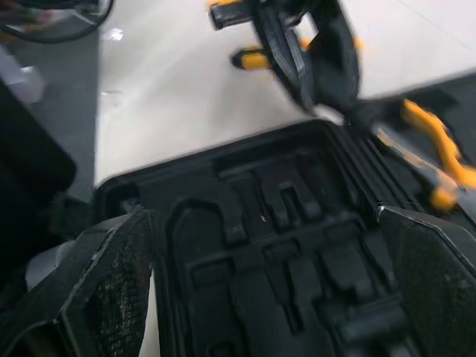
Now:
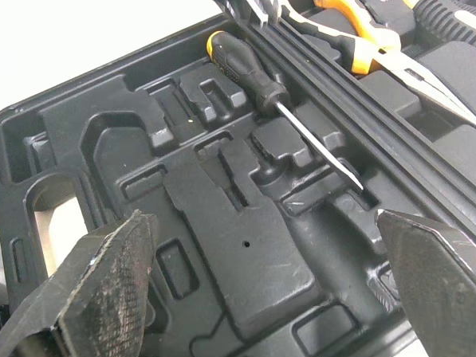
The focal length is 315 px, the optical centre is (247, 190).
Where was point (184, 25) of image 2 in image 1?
[273, 116]
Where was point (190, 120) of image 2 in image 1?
[264, 218]
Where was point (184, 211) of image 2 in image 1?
[243, 319]
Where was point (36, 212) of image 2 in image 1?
hidden
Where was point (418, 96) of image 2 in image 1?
out of view
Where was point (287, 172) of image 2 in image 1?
[346, 298]
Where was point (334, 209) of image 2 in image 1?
[388, 356]
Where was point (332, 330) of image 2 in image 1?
out of view
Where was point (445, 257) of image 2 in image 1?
on the gripper
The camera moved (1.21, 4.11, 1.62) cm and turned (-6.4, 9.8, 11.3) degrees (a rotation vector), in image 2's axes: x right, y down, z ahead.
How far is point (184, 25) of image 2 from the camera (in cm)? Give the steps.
Same point in image 1: (273, 116)
Lens distortion: small
Corrected for the turn = (273, 116) rotated by (6.4, -9.8, -11.3) degrees = (200, 79)
Shift in y = 79 - 25 = 54 px
Pixels from centre = 79 - 190 = -111 px
Depth = (focal length * move down - pixels from centre * move ahead) / shift = (315 * 4.11 - (-111) * 1.62) / 54 = (1294.65 - (-179.82)) / 54 = 1474.47 / 54 = 27.3 cm
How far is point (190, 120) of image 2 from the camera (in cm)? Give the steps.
Same point in image 1: (264, 218)
Lens distortion: small
Corrected for the turn = (264, 218) rotated by (6.4, -9.8, -11.3) degrees = (212, 184)
Shift in y = 184 - 120 = 64 px
Pixels from centre = 184 - 190 = -6 px
Depth = (focal length * move down - pixels from centre * move ahead) / shift = (315 * 4.11 - (-6) * 1.62) / 64 = (1294.65 - (-9.72)) / 64 = 1304.37 / 64 = 20.4 cm
